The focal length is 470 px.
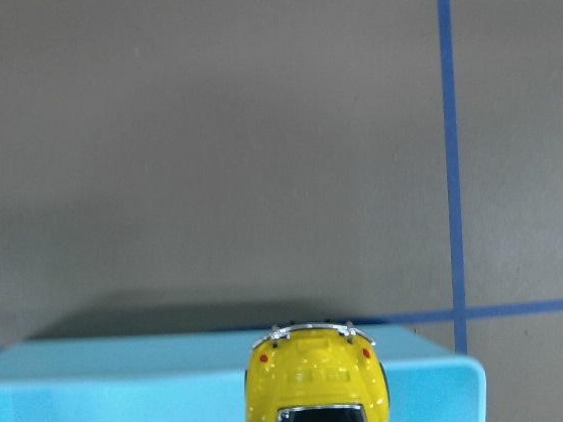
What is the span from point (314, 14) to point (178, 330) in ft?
0.865

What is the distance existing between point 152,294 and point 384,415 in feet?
0.827

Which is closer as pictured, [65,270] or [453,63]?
[65,270]

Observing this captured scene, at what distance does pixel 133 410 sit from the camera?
351 millimetres

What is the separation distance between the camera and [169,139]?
350mm

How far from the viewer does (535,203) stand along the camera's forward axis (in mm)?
386

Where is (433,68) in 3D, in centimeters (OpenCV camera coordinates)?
(12.0, -11.2, 37.1)

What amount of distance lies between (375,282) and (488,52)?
20.5 cm

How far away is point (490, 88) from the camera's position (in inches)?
14.85

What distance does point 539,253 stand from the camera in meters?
0.389

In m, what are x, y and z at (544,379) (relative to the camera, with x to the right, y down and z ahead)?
(0.223, 0.143, 0.396)

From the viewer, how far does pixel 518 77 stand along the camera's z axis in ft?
1.245

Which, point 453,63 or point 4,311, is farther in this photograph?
point 453,63

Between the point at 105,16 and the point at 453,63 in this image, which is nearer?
the point at 105,16

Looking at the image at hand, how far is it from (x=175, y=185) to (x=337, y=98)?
142 millimetres

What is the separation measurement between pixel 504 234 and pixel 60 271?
1.150 ft

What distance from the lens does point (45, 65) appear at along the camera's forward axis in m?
0.337

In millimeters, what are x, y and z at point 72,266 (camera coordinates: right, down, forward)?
(-156, 41, 346)

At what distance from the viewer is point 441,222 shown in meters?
0.377

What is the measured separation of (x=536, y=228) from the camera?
1.270 feet

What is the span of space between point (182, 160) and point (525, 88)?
0.280 meters
